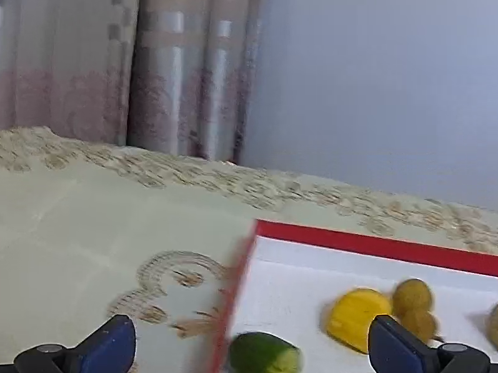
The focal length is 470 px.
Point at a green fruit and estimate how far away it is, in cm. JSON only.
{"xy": [262, 360], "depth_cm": 22.9}
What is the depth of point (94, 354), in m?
0.108
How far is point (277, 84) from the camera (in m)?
1.257
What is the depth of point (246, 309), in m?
0.312
